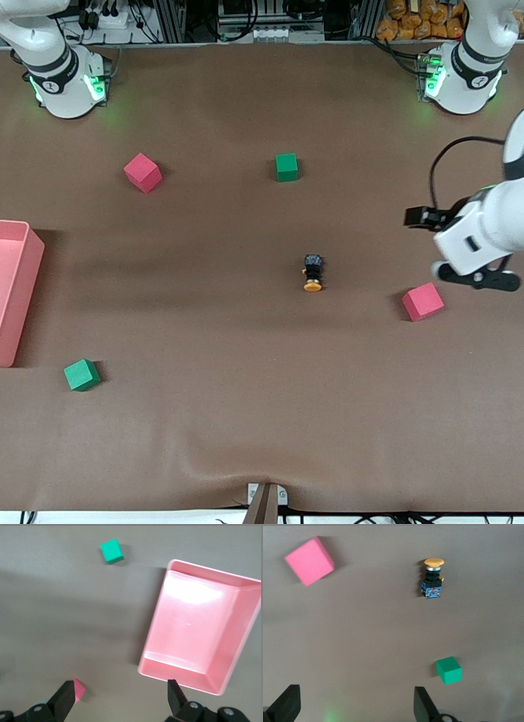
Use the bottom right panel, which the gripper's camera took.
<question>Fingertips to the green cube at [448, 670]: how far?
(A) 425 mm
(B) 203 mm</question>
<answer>A</answer>
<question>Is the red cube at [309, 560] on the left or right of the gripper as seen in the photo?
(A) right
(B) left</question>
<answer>B</answer>
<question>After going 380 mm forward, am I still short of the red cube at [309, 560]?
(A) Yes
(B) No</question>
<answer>B</answer>
